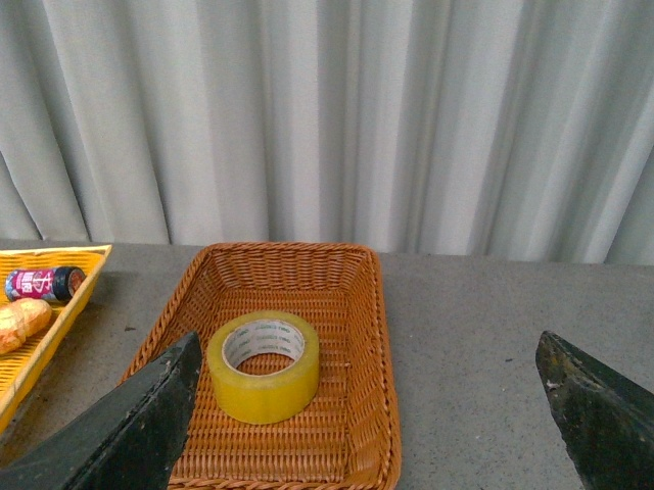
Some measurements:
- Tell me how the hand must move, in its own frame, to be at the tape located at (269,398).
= left by 6.1 centimetres / down by 22.9 centimetres / forward by 17.3 centimetres
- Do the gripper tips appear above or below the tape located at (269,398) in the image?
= above
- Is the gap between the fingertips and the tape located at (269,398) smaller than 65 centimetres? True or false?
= true
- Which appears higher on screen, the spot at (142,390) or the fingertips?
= the fingertips
